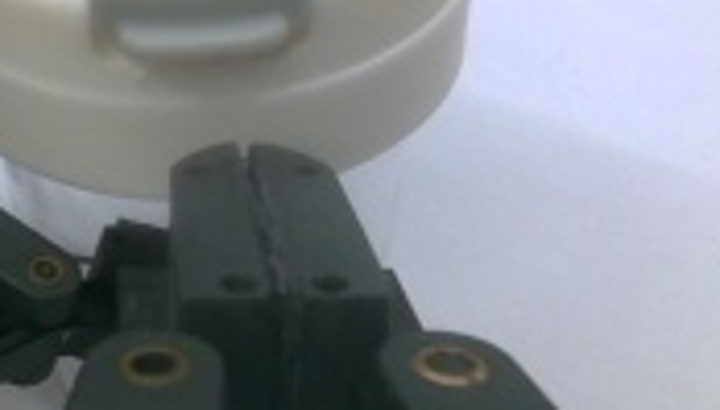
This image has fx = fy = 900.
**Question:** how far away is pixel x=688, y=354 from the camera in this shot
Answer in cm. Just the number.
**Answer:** 21.5

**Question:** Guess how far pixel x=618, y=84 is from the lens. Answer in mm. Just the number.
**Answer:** 288

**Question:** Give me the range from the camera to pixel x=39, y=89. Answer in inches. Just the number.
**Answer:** 3.5

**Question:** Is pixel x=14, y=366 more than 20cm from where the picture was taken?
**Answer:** Nope

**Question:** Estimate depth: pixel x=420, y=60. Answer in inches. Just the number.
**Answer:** 4.0

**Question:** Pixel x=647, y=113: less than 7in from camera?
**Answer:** Nope

